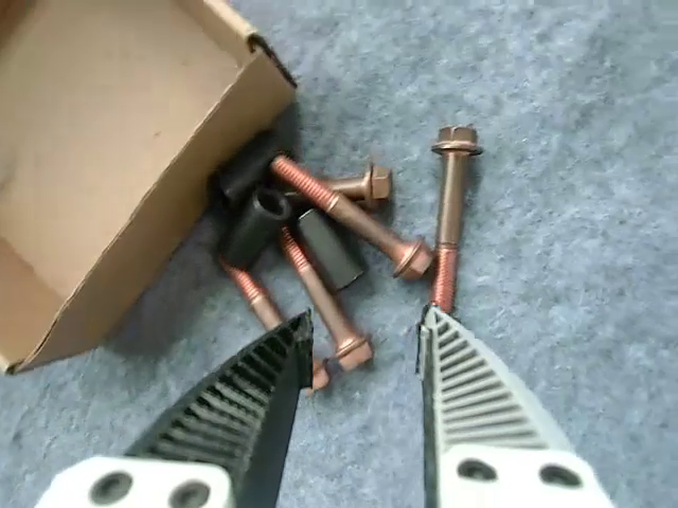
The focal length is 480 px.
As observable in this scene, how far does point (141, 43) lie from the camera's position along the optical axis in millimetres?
224

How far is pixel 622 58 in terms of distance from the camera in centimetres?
18.6

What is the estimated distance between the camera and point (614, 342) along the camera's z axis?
18.7 cm

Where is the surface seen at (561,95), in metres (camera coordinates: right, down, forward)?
(0.088, -0.063, 0.190)

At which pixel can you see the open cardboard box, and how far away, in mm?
(96,159), 227 mm

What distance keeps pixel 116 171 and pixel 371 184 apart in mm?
123

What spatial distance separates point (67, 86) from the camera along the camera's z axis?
0.23 metres

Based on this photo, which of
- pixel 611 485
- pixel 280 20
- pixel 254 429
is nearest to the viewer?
pixel 254 429

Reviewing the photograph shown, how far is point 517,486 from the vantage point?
7.2cm

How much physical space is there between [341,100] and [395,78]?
24 mm

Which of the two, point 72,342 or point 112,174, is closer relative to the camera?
point 72,342

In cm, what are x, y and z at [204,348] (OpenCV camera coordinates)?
(-6.1, 4.3, 21.8)

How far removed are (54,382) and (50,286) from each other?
47mm

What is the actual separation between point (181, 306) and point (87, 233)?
0.191 feet

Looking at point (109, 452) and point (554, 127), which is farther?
point (109, 452)

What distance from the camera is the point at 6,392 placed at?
0.24 metres

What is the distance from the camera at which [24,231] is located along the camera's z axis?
234 millimetres

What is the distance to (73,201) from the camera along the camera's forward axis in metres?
0.23
